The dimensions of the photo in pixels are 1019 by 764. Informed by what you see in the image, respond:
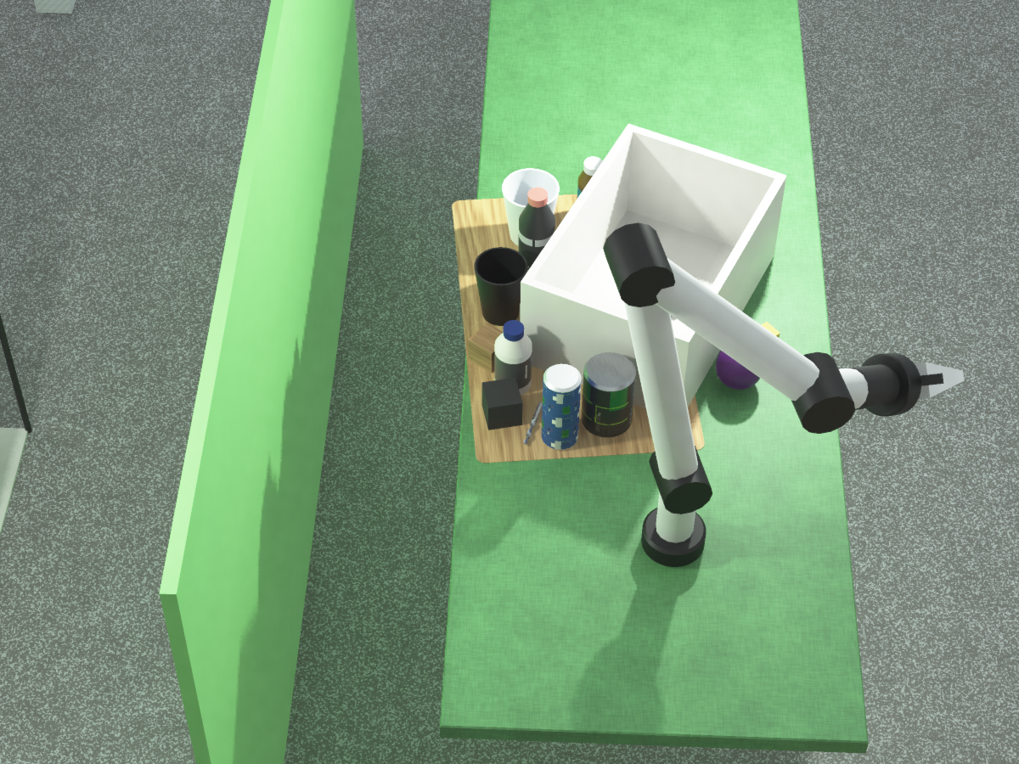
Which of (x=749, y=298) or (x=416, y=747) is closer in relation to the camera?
(x=749, y=298)

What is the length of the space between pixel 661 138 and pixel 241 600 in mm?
943

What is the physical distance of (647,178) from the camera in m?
3.072

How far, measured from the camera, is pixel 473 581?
8.745 feet

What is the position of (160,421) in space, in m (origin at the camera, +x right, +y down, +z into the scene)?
(-0.683, 0.077, 3.844)

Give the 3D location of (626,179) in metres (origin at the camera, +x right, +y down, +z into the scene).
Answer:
(0.183, -0.317, 3.075)

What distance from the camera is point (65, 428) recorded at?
383.1 cm

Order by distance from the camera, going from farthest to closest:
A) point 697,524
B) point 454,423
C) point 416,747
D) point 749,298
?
point 454,423
point 416,747
point 749,298
point 697,524

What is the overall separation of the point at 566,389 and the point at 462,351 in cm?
127.1

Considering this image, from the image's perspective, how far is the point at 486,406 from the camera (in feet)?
9.265

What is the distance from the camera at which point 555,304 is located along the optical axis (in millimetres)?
2800

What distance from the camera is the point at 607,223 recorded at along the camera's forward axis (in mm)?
3064

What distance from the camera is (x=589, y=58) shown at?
3396mm

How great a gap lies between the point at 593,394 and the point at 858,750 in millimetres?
614

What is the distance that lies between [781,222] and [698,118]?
27.6 centimetres

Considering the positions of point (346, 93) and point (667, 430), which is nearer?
point (667, 430)

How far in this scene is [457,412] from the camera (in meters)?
3.867

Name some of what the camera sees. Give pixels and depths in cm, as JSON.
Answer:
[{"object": "cube", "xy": [502, 403], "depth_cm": 280.8}, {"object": "can", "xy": [560, 407], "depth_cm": 274.1}]
